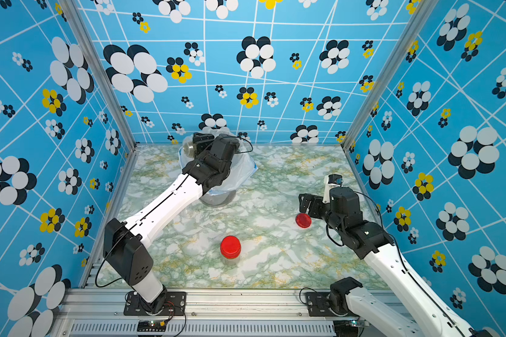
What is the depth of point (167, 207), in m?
0.484
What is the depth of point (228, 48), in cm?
88.5
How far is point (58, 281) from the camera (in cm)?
73.7
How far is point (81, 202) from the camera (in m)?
0.825
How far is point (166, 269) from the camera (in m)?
0.829
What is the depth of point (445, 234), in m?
0.706
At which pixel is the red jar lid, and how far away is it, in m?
(304, 221), 0.929 m
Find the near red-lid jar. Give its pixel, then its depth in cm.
(230, 246), 75.3 cm
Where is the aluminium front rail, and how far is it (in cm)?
(207, 314), 74.1 cm
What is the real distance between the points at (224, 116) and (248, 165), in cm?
38.6
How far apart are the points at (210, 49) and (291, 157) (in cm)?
65.2
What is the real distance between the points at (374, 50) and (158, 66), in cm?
87.1
